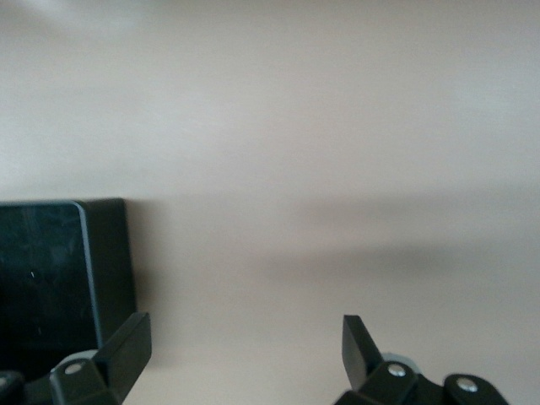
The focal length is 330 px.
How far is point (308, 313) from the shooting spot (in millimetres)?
452

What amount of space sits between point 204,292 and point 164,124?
23.6 centimetres

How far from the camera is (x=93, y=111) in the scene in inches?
17.17

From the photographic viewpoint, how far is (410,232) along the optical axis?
42.4 centimetres

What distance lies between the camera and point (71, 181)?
45.3 cm

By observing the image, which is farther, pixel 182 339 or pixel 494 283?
pixel 182 339

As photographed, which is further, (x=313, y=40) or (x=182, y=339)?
(x=182, y=339)

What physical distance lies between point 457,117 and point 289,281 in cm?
29.9

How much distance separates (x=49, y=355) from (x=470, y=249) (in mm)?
620

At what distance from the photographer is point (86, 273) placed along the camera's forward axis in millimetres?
465

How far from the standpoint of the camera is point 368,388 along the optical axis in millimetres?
96

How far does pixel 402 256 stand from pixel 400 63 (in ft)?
0.796

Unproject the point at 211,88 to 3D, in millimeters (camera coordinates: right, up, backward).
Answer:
(-78, 149, -418)

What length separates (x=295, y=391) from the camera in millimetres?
471

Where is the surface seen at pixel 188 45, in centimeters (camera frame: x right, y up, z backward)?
(-10.6, 20.2, -41.3)

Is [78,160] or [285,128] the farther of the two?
[78,160]

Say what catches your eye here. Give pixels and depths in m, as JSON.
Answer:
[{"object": "box", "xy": [51, 270], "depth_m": 0.470}]

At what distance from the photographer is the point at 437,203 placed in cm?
41.6
